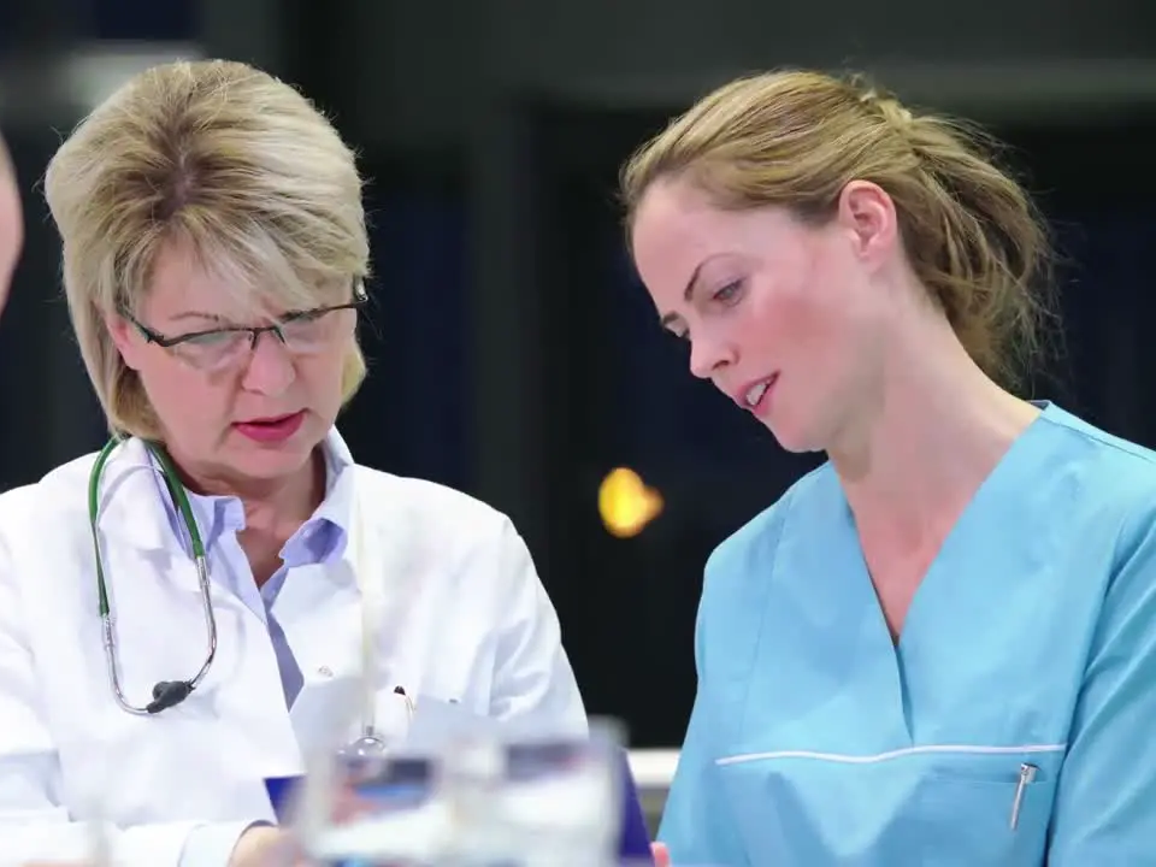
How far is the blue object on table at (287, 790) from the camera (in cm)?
302.6
